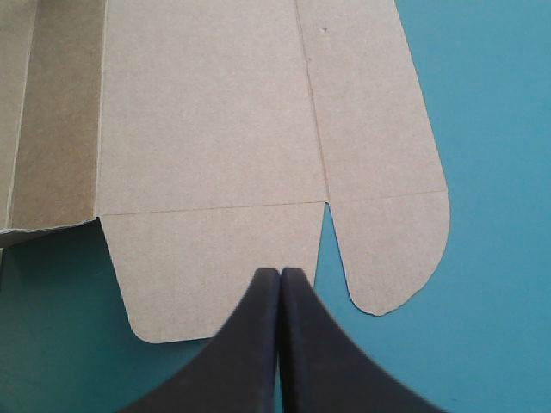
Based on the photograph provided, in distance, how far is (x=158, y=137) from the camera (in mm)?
356

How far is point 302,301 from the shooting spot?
0.320 feet

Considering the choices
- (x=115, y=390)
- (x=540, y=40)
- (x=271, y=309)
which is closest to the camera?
(x=271, y=309)

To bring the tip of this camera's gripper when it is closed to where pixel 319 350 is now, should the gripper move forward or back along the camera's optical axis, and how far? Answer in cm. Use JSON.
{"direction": "back", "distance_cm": 4.4}

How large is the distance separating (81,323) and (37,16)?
312 millimetres

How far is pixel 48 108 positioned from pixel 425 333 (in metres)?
0.362

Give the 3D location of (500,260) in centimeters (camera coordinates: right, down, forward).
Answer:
(17.3, 5.6, 32.8)

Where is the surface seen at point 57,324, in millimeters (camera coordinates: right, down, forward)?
(-159, 101, 314)

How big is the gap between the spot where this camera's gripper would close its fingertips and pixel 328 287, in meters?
0.209

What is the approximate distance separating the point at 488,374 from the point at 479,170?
0.158m

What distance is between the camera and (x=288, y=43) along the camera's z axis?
0.408 meters

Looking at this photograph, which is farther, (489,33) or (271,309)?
(489,33)

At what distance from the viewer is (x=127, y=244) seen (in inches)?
12.44

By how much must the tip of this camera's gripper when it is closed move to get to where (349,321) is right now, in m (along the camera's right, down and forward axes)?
(0.053, 0.067, 0.191)

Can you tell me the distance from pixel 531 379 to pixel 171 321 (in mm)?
250

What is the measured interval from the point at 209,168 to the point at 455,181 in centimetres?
20.3

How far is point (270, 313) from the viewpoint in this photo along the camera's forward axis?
0.092 meters

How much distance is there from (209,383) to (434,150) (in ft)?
1.108

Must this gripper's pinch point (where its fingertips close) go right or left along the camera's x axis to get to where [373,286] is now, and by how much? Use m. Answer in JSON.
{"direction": "right", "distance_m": 0.073}

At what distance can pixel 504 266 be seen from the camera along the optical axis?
0.326 m

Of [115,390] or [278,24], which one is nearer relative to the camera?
[115,390]

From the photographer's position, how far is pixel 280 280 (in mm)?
109

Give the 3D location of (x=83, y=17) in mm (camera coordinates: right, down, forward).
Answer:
(-184, -162, 411)

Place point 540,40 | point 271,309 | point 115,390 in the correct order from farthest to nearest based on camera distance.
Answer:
point 540,40 → point 115,390 → point 271,309

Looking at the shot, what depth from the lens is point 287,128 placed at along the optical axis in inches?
14.83

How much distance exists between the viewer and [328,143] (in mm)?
373
